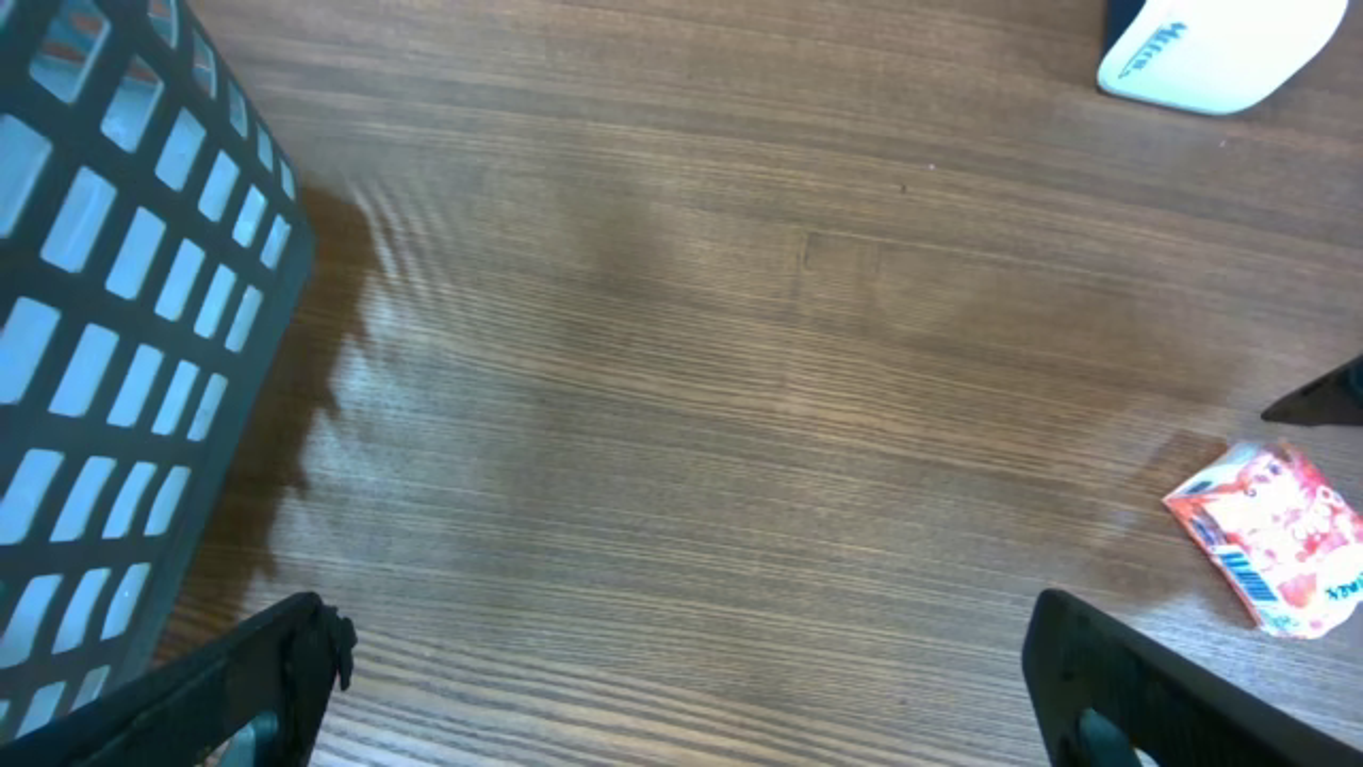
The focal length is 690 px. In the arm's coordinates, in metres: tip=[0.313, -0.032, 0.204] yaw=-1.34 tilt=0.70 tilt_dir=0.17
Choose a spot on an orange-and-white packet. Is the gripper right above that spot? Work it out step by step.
Orange-and-white packet: pixel (1261, 510)
Spot straight below the gripper: (654, 580)
Offset right in the image ≈ 0.258 m
Offset up in the image ≈ 0.031 m
Image right, in the arm's axes = (cos(yaw), sin(yaw)) = (cos(-1.34), sin(-1.34)) = (0.229, -0.973)
Image up, in the arm's axes = (-sin(yaw), cos(yaw)) = (0.973, 0.229)
Move = offset right · image right + offset up · image up = 0.258 · (0.229, -0.973) + 0.031 · (0.973, 0.229) = (0.089, -0.244) m
Goal = tip + move = (0.313, -0.032) + (0.089, -0.244) = (0.402, -0.276) m
Distance to move = √(0.089² + (-0.244)²) = 0.260 m
Lined up (within 0.02 m)? 0.260 ≥ 0.02, so no
